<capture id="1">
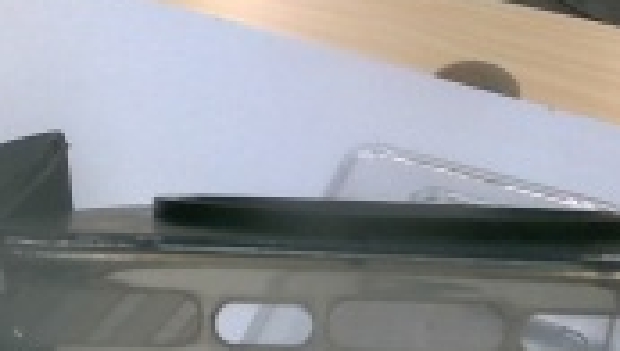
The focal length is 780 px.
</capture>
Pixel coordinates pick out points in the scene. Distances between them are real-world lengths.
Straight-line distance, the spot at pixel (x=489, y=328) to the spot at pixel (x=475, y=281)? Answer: approximately 5 millimetres
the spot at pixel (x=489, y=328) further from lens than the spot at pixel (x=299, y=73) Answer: no
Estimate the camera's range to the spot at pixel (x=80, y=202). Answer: approximately 374 millimetres
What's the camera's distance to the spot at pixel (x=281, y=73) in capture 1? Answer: approximately 421 millimetres
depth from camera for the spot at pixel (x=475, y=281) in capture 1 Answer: approximately 71 millimetres
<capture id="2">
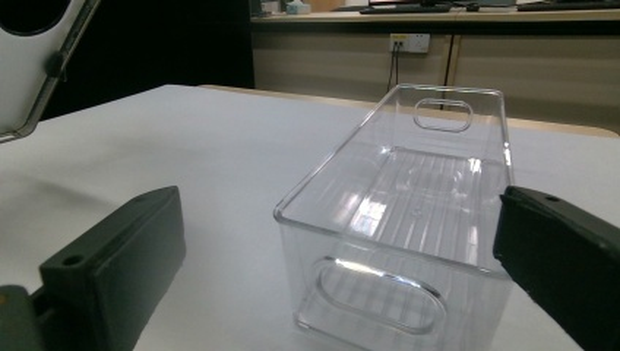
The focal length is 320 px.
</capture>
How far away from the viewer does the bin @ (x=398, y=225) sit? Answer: approximately 248 millimetres
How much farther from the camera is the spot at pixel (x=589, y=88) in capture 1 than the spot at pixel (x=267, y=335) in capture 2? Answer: 253 millimetres
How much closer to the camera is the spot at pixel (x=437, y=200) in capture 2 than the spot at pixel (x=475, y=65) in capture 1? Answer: 168 millimetres
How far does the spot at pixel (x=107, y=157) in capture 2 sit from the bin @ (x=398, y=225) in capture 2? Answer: approximately 351 millimetres
